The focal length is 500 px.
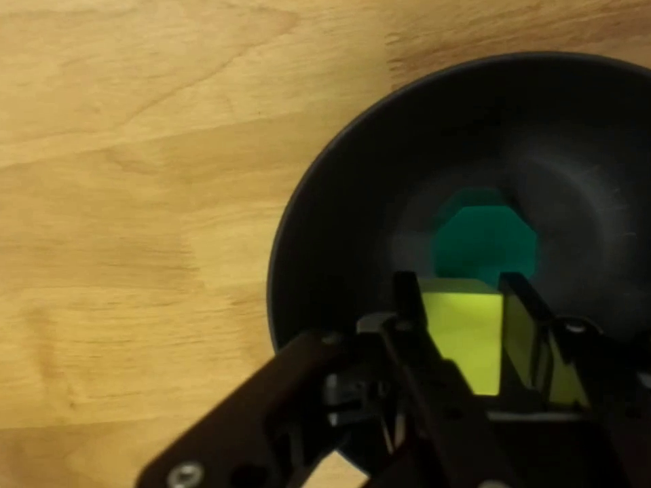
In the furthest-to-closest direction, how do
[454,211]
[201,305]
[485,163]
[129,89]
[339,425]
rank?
[201,305] → [129,89] → [485,163] → [454,211] → [339,425]

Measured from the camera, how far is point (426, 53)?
0.657 ft

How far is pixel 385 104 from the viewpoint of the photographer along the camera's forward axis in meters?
0.147

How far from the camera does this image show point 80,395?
1.005 feet

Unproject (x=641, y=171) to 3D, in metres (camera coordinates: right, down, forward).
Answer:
(0.116, -0.027, 0.174)

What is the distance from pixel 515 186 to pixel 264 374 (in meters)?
0.147

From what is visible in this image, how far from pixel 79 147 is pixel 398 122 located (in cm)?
16.5

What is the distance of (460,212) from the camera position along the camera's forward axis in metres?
0.179

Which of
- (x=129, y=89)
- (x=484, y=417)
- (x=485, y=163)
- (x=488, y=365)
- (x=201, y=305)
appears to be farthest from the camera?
(x=201, y=305)

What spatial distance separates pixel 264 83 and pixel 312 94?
0.071 feet

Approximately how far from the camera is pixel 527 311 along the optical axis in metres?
0.135

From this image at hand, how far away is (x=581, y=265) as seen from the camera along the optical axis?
0.212 meters

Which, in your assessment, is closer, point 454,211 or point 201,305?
point 454,211

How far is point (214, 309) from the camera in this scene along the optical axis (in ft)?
0.870

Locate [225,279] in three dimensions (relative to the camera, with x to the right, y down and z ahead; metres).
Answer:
(-0.050, 0.018, 0.258)

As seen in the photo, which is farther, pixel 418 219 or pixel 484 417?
pixel 418 219

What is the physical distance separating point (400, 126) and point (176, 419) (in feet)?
0.729

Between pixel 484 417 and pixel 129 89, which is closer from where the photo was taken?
pixel 484 417

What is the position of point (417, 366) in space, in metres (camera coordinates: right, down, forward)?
(0.019, 0.025, 0.101)

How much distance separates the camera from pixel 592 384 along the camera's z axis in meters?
0.092

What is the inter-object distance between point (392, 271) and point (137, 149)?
0.133 m

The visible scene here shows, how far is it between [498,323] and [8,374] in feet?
0.958

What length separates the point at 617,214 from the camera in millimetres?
197
